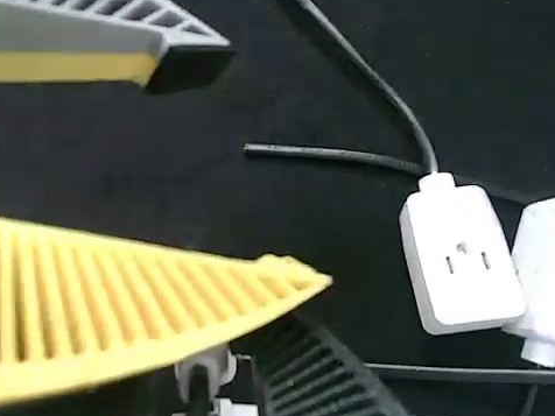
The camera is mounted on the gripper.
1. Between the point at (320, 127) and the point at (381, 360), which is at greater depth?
The point at (320, 127)
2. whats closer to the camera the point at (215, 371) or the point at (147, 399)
The point at (147, 399)
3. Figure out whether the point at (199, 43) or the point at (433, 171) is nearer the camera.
The point at (199, 43)
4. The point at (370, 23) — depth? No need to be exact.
24 cm
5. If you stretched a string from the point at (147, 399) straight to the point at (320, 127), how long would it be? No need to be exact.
15 cm
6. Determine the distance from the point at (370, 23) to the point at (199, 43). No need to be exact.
16 cm
